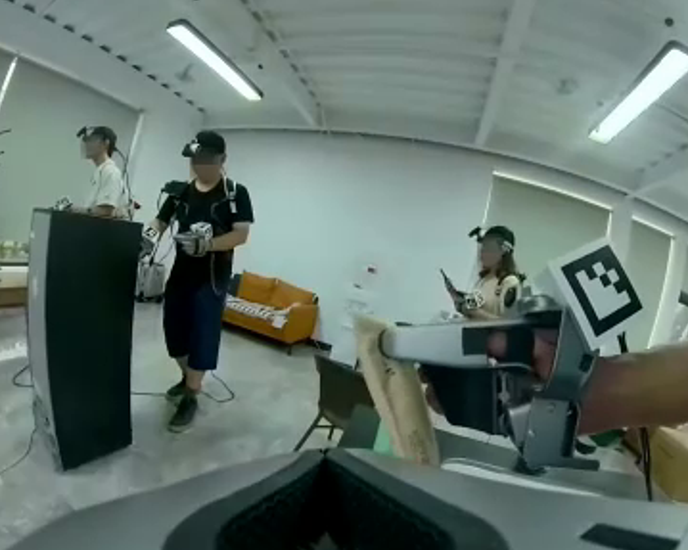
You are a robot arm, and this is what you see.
Find the difference in distance from the camera, the point at (173, 167) versus the point at (257, 311). Answer in a sentence. The front-to-back separation from the point at (257, 311) back to the point at (173, 167) is 0.62 meters.
The point at (430, 196) is how far from the camera? Answer in a sentence. Relative to the camera, the point at (430, 196) sits at a depth of 3.36 meters.
Which is nearest the camera out of the point at (213, 374) and the point at (227, 108)? Answer in a sentence. Between the point at (213, 374) and the point at (227, 108), the lens is nearest to the point at (213, 374).
Could you estimate how far the point at (56, 196) is from the camera? Answer in a sentence. From where the picture was taken, the point at (56, 196) is about 2.29 meters away.
